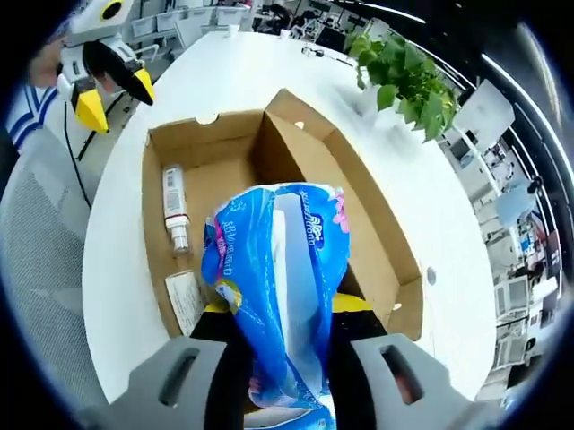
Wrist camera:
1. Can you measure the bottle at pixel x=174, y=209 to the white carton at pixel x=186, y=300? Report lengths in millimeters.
Approximately 109 millimeters.
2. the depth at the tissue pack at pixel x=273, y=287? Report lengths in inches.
Maybe 2.8 inches.
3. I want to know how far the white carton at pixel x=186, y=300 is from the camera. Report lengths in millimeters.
Somewhere near 124 millimeters.
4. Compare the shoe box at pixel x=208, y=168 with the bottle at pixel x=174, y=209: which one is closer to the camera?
The bottle, I think.
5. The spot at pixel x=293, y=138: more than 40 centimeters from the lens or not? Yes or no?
no
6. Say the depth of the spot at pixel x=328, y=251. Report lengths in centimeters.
Looks like 8.2 centimeters.
